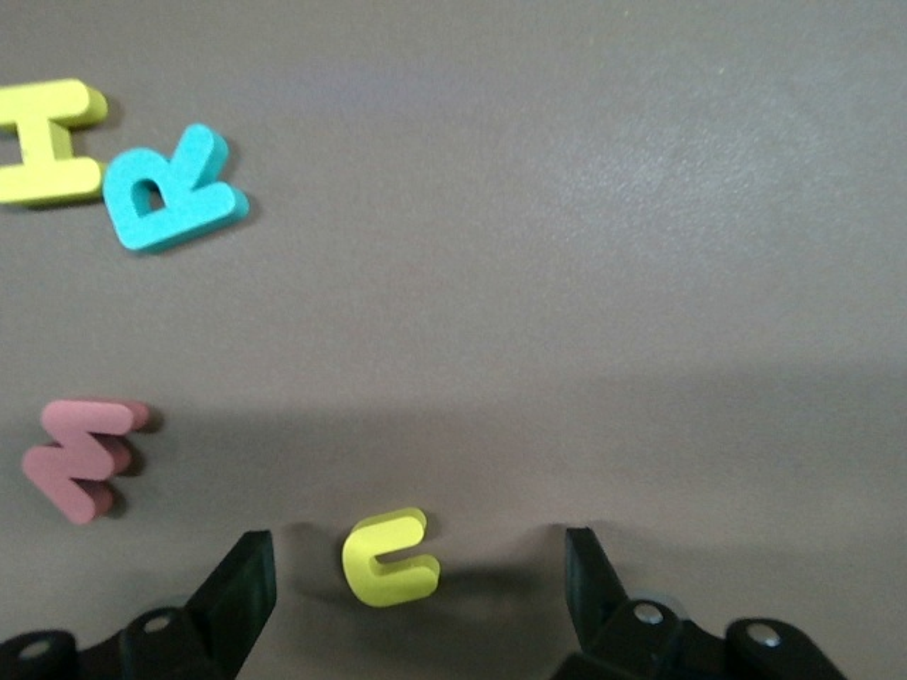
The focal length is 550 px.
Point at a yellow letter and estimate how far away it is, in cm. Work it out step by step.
Pixel: (38, 112)
Edge pixels: (53, 81), (53, 201)
Size in pixels = 201 - 81 = 120 px
True size ≈ 3.2 cm
Depth = focal length * true size / size in pixels = 550 * 3.2 / 120 = 14.7 cm
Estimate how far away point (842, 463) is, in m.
0.15
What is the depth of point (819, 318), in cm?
15.0
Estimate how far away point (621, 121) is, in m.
0.15
